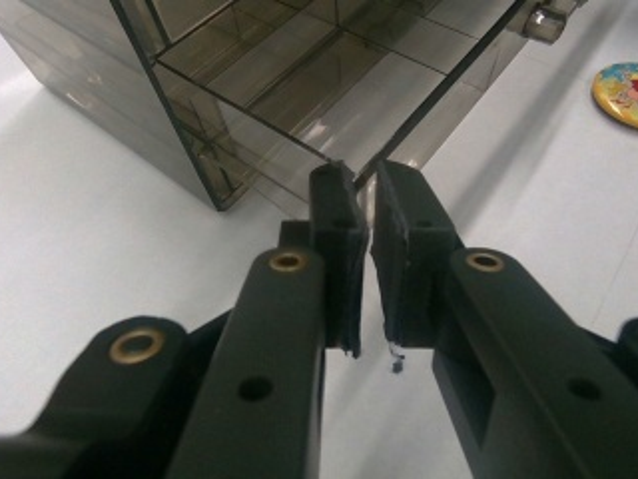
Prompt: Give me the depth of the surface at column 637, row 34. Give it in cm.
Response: Approx. 21.2 cm.

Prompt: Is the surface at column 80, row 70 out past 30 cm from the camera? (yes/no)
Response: No.

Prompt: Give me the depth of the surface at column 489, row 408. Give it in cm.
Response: Approx. 6.7 cm.

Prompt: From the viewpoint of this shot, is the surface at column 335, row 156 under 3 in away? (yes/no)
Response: No.

